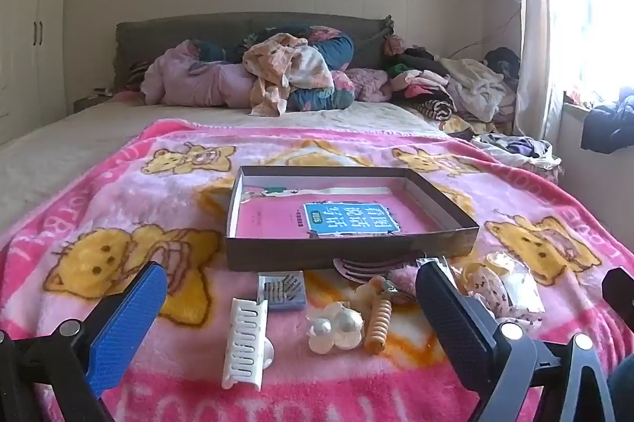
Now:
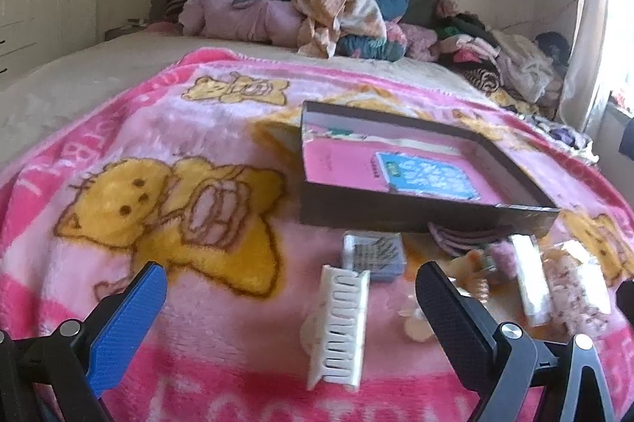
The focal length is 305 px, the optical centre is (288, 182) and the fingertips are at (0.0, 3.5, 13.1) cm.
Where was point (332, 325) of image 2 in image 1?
[238, 340]
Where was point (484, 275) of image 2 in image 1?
[387, 297]
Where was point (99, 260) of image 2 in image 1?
[79, 306]
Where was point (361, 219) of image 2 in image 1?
[281, 262]
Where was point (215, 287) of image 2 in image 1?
[162, 321]
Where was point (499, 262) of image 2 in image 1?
[399, 283]
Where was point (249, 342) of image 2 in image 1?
[186, 358]
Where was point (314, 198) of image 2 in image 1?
[237, 250]
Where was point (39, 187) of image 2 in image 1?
[28, 253]
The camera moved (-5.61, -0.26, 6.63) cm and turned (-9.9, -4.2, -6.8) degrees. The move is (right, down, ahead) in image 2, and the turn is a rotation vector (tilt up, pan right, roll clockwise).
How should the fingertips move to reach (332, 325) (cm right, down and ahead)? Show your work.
Same point in image 1: (238, 340)
Lens distortion: too large to triangulate
Estimated depth ≈ 14.9 cm
Right of the camera ≈ 2.4 cm
Down from the camera ≈ 7.7 cm
Offset = (right, down, depth) − fingertips = (2.4, 7.7, 14.9) − (0.0, 3.5, 13.1) = (2.4, 4.2, 1.8) cm
Between the fingers? no
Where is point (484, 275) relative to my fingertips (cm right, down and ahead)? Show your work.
Same point in image 1: (387, 297)
Lens distortion: too large to triangulate
Estimated depth ≈ 19.5 cm
Right of the camera ≈ 15.4 cm
Down from the camera ≈ 7.3 cm
Offset = (right, down, depth) − fingertips = (15.4, 7.3, 19.5) − (0.0, 3.5, 13.1) = (15.4, 3.8, 6.4) cm
Between the fingers? no
